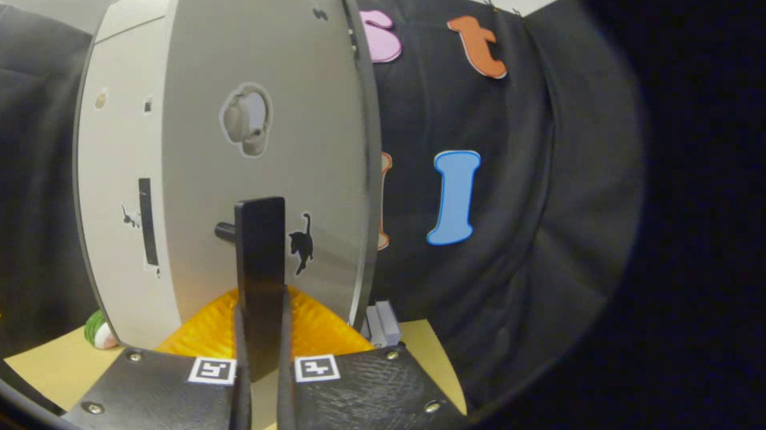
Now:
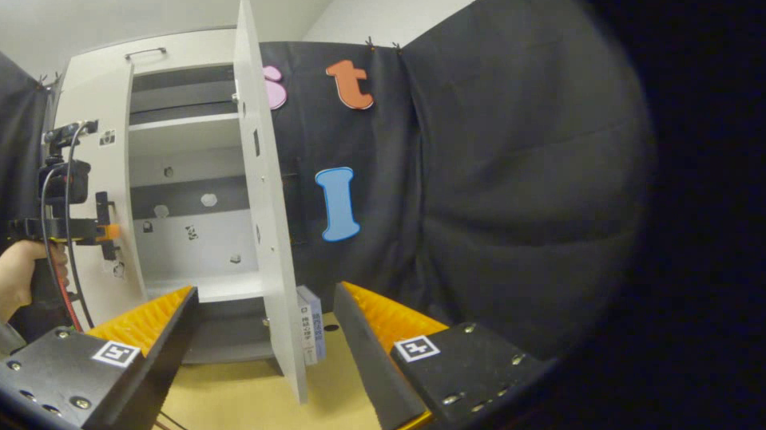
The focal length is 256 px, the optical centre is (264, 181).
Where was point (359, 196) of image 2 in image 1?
[482, 191]
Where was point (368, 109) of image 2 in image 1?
[502, 80]
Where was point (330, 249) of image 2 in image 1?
[430, 254]
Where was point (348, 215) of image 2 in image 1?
[464, 213]
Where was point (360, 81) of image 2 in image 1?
[490, 44]
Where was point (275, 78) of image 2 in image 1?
[384, 25]
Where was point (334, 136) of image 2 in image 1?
[460, 107]
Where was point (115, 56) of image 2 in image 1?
out of view
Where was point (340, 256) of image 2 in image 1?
[438, 265]
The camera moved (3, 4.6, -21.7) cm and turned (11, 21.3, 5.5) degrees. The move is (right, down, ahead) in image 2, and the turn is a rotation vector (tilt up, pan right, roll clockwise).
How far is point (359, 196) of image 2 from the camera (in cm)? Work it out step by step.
In image 1: (482, 191)
Lens distortion: too large to triangulate
Depth ≈ 95.6 cm
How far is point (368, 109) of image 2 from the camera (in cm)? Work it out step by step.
In image 1: (502, 80)
Lens distortion: too large to triangulate
Depth ≈ 99.2 cm
